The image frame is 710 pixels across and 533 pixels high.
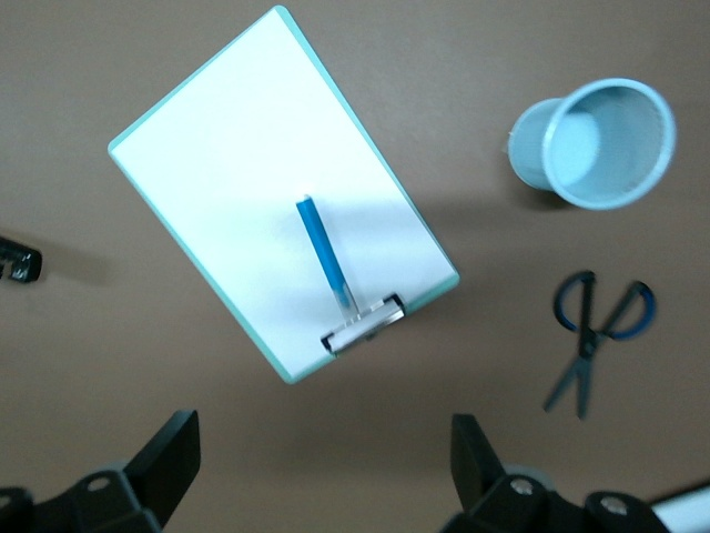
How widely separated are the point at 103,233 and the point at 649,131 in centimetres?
50.7

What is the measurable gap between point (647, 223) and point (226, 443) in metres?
0.509

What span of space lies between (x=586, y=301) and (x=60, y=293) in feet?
1.839

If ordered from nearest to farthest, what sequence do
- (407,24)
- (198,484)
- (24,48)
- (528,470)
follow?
1. (407,24)
2. (24,48)
3. (528,470)
4. (198,484)

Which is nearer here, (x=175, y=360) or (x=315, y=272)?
(x=315, y=272)

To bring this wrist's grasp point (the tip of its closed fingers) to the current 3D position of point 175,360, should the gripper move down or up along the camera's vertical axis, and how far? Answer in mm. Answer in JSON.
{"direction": "down", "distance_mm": 43}

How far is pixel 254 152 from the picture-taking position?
416 millimetres

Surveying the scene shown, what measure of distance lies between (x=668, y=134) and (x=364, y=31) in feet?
0.850

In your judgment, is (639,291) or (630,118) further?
(639,291)

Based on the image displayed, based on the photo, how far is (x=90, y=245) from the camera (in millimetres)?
453

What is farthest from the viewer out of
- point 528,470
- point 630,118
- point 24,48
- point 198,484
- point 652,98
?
point 198,484

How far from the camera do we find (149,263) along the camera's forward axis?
45.4 cm

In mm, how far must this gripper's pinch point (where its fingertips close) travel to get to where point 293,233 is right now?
291

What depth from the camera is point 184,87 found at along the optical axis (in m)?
0.406

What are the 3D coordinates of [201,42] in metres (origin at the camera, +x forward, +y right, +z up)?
(0.396, -0.146, 0.210)

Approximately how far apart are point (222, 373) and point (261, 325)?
0.252 feet

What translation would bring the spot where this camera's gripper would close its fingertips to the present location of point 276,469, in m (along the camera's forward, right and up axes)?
(0.345, -0.085, -0.179)

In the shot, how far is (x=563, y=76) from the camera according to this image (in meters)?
0.383

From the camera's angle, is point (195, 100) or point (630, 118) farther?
point (195, 100)

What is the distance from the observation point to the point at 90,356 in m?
0.487

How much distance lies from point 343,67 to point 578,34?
0.687ft

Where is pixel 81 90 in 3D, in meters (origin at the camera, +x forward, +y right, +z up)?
(0.414, -0.269, 0.173)

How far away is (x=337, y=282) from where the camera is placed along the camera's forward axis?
0.433 m

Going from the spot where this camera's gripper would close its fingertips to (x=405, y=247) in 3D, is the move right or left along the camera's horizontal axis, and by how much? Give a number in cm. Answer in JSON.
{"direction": "right", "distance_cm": 5.8}

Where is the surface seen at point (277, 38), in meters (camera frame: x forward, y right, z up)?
(0.390, -0.073, 0.210)

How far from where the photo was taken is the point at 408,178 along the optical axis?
41.5 cm

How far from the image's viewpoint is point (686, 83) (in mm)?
378
